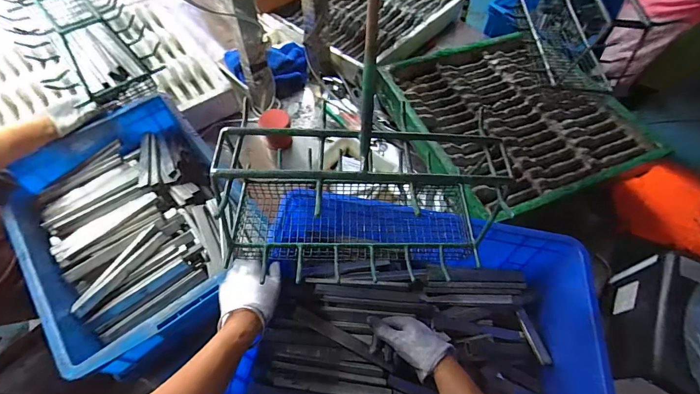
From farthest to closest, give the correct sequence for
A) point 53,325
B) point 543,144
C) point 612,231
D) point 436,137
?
point 543,144 > point 612,231 > point 53,325 > point 436,137

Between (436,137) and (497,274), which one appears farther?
(497,274)

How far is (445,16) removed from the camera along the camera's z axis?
1126 mm

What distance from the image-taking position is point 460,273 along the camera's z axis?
66.9cm

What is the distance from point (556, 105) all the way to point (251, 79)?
77.6cm

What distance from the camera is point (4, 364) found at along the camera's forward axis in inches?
45.19

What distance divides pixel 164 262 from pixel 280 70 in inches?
23.68

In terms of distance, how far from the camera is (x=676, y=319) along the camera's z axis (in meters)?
0.531

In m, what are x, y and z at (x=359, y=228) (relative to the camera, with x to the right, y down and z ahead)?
(0.013, 0.044, 0.499)

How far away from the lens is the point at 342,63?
99.6cm

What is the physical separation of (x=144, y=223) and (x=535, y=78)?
0.990 meters

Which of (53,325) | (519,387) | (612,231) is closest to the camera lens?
(53,325)

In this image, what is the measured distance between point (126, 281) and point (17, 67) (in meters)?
0.773

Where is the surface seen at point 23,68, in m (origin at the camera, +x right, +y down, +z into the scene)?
(-0.888, -0.351, 0.964)

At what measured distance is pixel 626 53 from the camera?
35.70 inches

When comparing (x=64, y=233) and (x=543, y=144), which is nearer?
(x=64, y=233)

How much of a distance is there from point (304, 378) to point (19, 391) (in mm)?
1234

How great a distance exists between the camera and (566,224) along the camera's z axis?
2.735 ft

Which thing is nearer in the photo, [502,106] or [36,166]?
[36,166]

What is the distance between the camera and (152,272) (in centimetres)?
65.7

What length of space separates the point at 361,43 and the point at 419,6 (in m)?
0.270

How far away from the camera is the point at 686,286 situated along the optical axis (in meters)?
0.547

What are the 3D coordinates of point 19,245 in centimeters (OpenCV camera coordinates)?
(-56.3, 8.2, 60.9)
